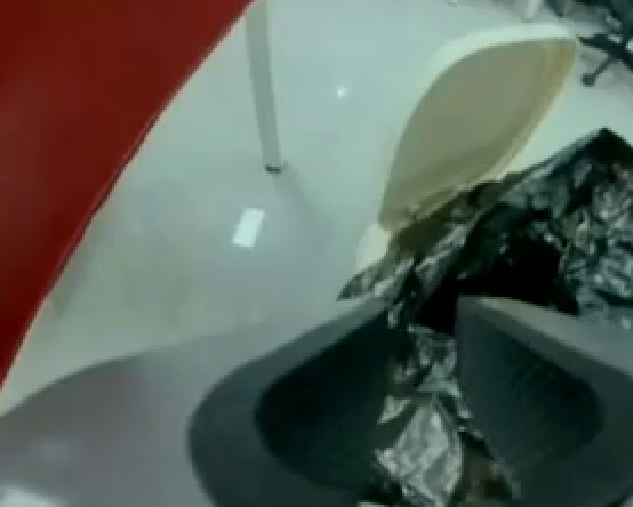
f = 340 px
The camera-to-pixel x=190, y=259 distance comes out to 31.6 inches.
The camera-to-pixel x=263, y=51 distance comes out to 23.0 inches.
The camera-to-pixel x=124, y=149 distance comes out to 11.5 inches.
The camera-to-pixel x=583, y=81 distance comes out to 45.5 inches.
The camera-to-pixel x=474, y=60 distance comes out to 6.4 inches.
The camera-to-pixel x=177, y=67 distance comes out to 12.3 inches.
